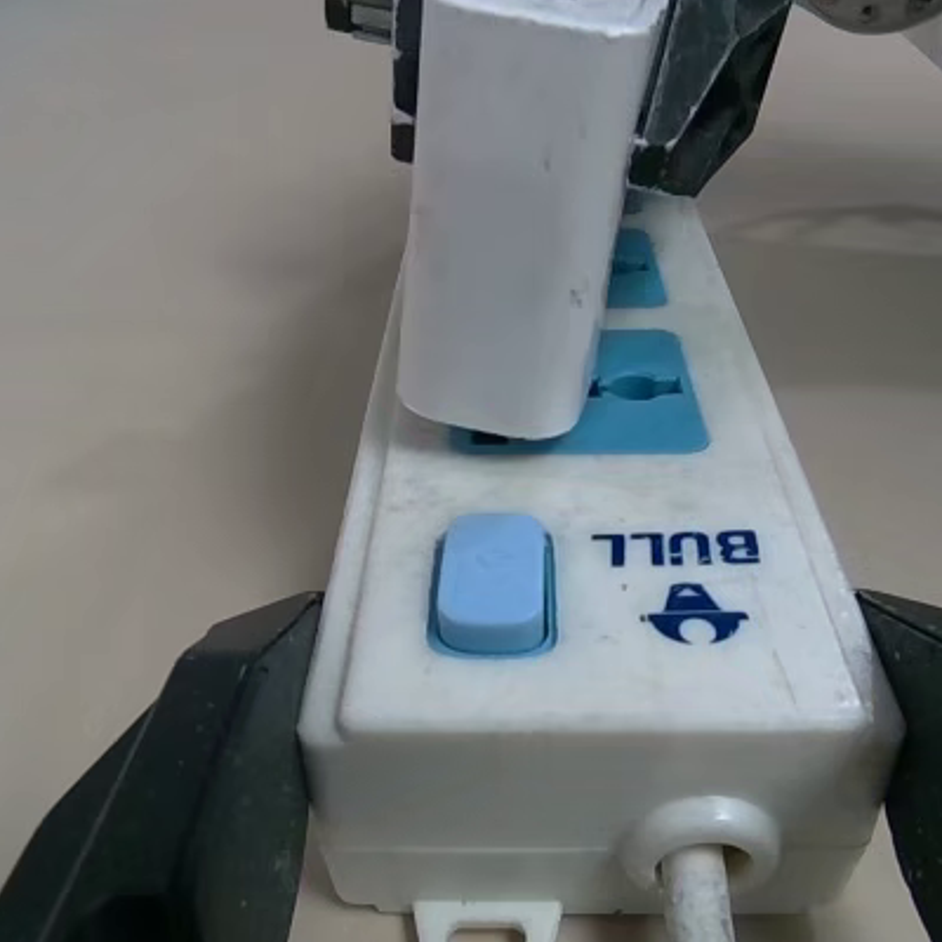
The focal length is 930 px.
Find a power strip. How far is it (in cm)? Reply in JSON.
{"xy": [596, 660], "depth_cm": 9.0}
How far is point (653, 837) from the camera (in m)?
0.092
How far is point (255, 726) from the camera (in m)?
0.079
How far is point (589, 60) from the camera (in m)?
0.083
